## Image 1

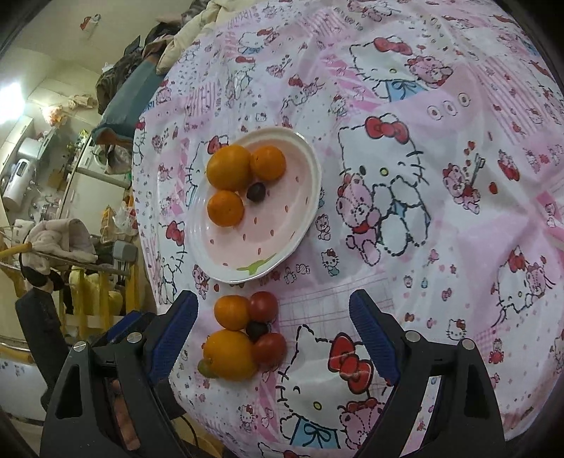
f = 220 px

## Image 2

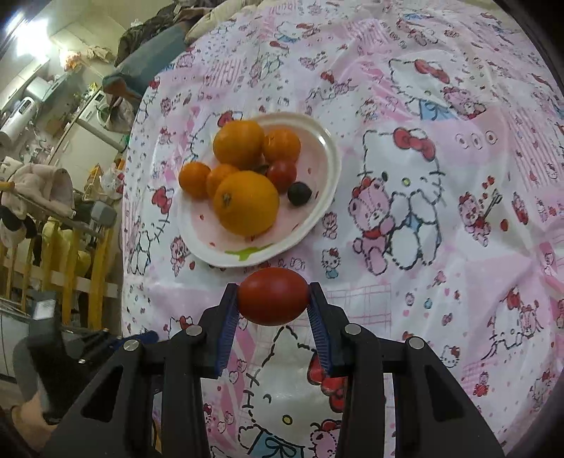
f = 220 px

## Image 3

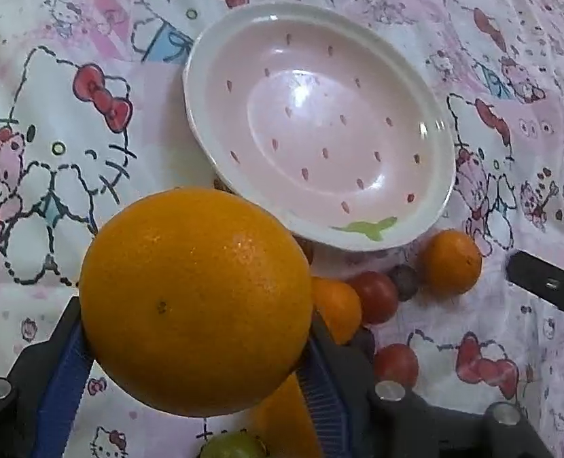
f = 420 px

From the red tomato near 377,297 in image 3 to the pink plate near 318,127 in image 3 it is 125 millimeters.
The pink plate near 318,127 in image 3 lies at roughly 289 millimeters from the camera.
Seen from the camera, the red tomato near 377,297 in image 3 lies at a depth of 234 millimeters.
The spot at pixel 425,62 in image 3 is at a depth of 348 millimeters.
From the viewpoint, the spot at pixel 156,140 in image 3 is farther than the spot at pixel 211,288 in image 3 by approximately 140 millimeters.
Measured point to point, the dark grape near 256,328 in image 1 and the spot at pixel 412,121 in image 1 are 258 millimeters apart.
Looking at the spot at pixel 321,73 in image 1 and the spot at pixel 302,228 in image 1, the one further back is the spot at pixel 321,73 in image 1.
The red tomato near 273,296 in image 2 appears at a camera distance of 103 millimeters.
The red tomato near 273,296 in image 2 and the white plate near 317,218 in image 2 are 87 millimeters apart.
